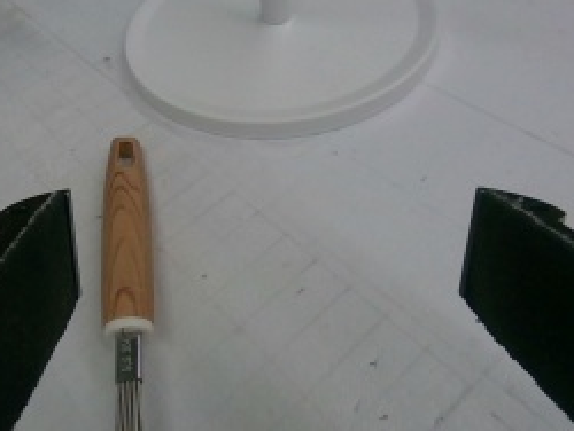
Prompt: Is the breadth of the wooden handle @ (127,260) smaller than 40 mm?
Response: yep

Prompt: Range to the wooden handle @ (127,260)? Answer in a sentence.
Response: The wooden handle @ (127,260) sits 8.4 in from the camera.

